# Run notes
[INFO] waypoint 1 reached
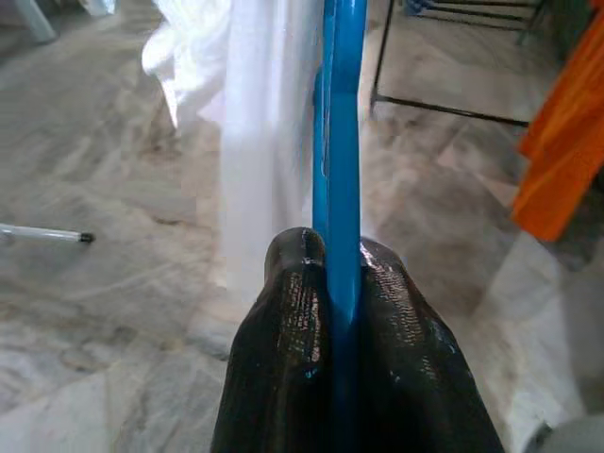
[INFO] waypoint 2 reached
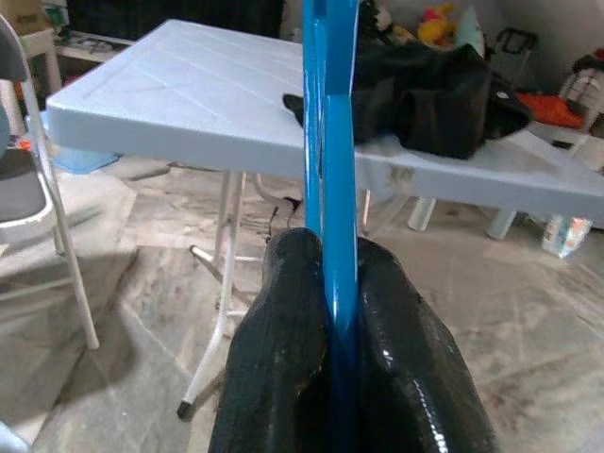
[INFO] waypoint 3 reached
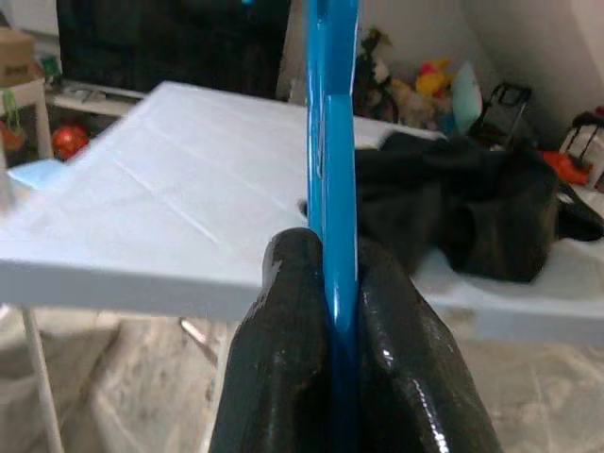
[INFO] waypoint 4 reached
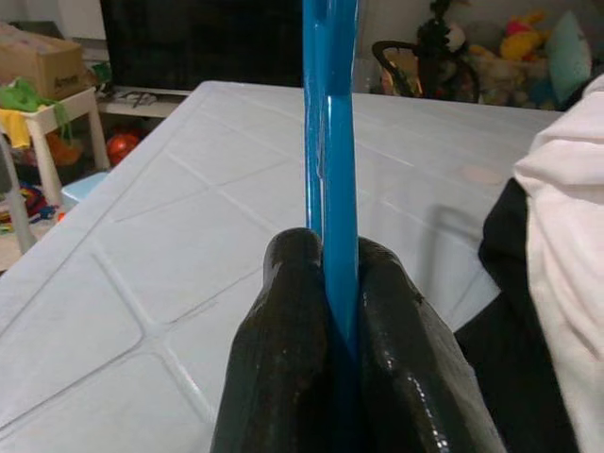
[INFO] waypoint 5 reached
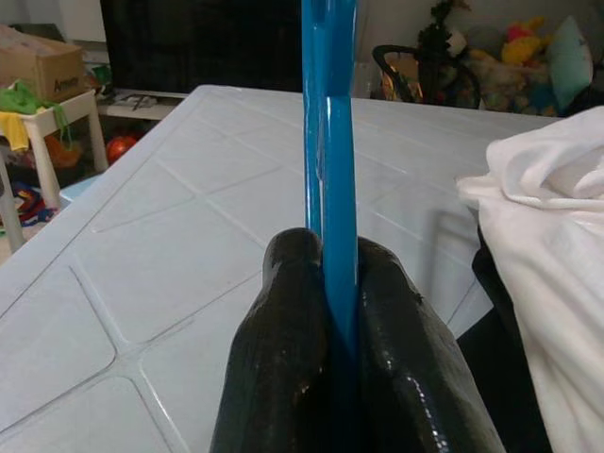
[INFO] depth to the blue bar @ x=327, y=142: 79 mm
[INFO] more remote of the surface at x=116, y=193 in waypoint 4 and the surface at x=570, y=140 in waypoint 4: the surface at x=116, y=193 in waypoint 4
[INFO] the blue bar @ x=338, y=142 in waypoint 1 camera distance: 74 mm
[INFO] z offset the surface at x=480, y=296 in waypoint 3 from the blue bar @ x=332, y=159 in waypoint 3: 272 mm
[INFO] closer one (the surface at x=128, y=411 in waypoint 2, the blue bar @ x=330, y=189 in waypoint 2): the blue bar @ x=330, y=189 in waypoint 2
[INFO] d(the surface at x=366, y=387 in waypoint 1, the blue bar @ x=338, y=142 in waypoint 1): 44 mm
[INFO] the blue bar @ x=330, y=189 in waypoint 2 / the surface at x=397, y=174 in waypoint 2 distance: 388 mm
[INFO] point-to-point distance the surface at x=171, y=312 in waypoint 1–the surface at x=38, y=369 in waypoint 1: 292 mm
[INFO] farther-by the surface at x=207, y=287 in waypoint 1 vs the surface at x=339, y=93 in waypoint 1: 824 mm
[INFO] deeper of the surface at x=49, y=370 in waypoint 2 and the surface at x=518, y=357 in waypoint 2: the surface at x=518, y=357 in waypoint 2
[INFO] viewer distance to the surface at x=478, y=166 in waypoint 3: 411 mm
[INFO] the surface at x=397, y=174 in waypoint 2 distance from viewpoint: 450 mm
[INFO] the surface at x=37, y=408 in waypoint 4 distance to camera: 156 mm
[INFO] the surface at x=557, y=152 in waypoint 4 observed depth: 236 mm
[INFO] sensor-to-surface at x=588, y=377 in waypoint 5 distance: 150 mm
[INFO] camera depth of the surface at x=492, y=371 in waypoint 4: 174 mm
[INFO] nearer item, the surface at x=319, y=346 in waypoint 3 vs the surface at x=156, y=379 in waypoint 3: the surface at x=319, y=346 in waypoint 3
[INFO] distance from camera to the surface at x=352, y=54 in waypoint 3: 86 mm
